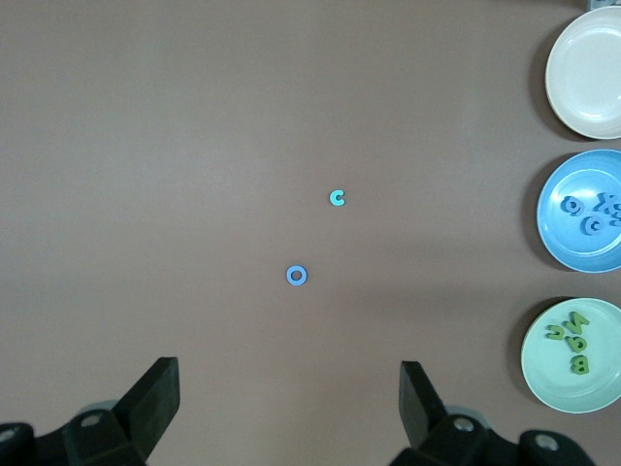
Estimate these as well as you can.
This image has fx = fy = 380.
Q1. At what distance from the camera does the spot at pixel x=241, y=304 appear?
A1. 24.8 in

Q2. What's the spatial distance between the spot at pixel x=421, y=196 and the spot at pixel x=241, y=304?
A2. 13.8 in

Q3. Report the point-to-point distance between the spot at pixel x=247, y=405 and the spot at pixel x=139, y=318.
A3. 9.3 in

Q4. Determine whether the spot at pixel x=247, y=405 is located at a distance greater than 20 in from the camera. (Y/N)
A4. Y

